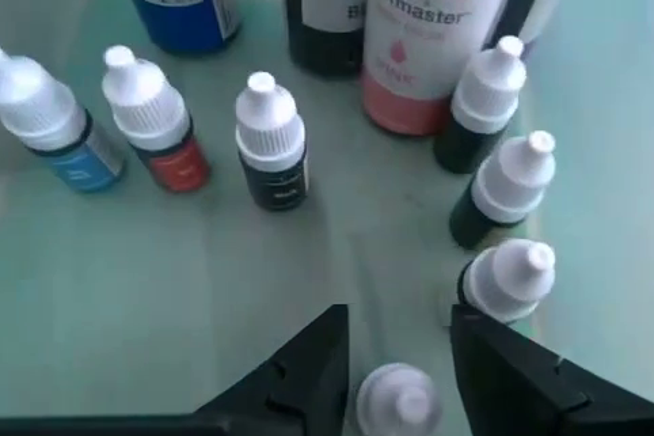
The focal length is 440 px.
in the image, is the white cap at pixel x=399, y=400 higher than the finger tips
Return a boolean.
False
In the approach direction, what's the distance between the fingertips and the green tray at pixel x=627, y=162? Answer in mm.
72
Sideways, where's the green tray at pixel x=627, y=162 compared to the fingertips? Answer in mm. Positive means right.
90
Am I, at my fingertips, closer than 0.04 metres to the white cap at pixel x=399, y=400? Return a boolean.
True
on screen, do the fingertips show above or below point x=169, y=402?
Above
